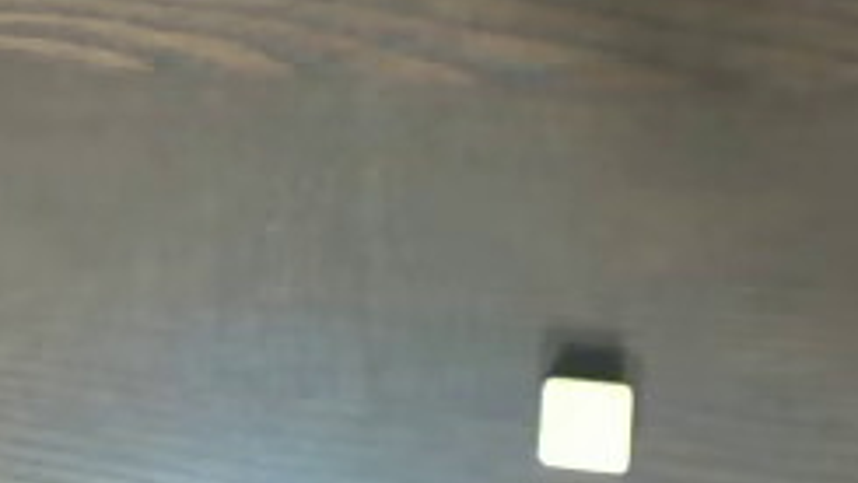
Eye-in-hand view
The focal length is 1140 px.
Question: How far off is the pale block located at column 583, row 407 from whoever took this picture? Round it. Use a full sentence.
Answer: The distance between the lens and the pale block located at column 583, row 407 is 39 centimeters.

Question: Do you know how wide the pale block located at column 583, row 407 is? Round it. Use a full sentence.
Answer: The breadth of the pale block located at column 583, row 407 is about 3 centimeters.

